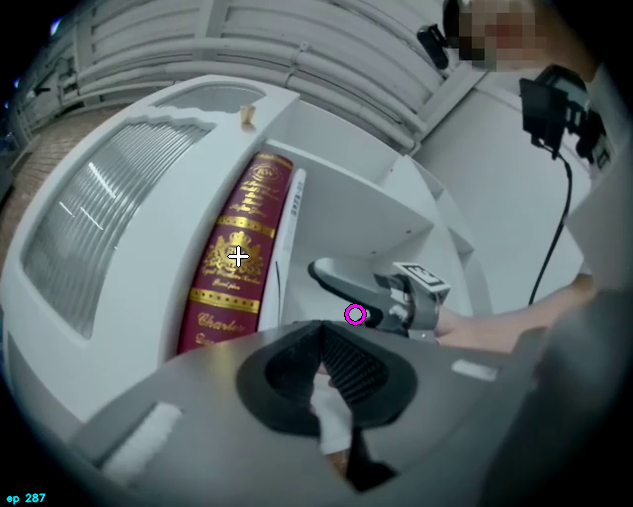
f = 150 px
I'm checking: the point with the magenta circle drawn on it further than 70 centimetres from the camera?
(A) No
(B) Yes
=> A
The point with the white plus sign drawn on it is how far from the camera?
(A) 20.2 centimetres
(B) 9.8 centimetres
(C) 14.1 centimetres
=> B
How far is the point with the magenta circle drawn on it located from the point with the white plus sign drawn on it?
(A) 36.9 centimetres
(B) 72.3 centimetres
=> A
